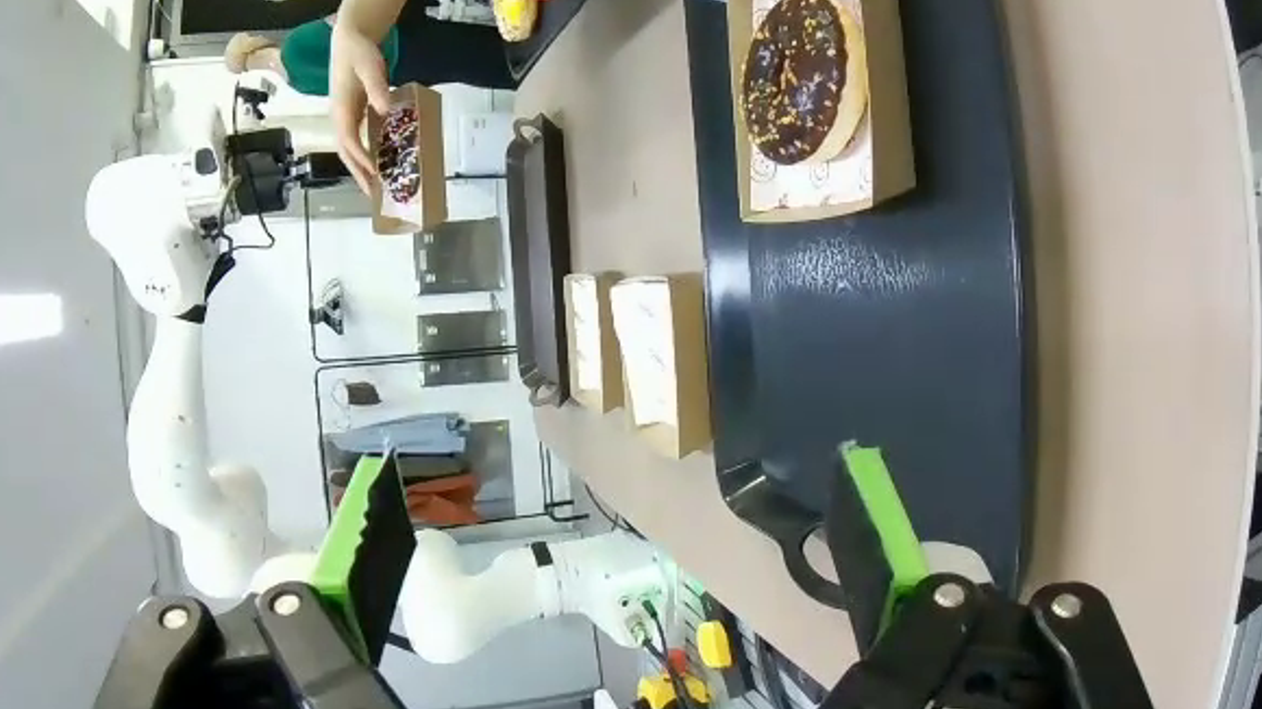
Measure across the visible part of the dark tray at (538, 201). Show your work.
Actual size ≈ 39.4 cm
Edges: (532, 118), (549, 403)
Size in the image = √((549 − 532)² + (403 − 118)²) = 286 px
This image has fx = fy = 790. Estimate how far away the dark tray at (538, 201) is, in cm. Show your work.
Depth = focal length × actual size / size in the image = 790 × 39.4 / 286 = 108.8 cm
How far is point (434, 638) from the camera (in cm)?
97.7
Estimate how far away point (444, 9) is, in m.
3.244
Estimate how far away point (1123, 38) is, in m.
0.232
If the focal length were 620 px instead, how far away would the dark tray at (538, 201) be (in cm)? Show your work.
Depth = focal length × actual size / size in the image = 620 × 39.4 / 286 = 85.4 cm
